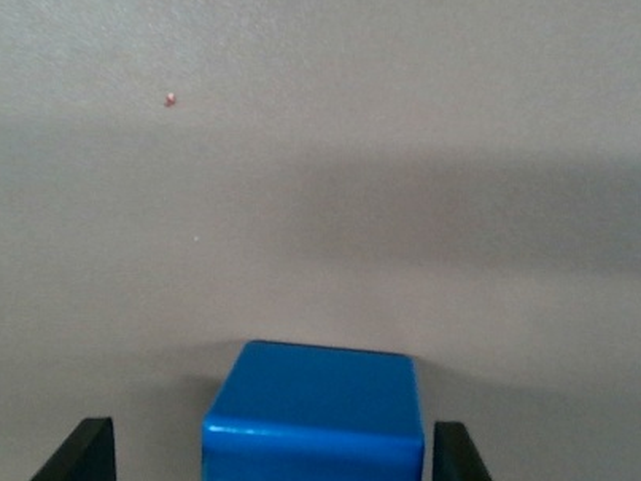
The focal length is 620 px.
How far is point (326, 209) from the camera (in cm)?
17.2
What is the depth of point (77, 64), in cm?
17.0
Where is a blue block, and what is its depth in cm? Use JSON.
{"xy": [314, 443], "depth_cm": 13.7}
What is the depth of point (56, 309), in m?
0.18
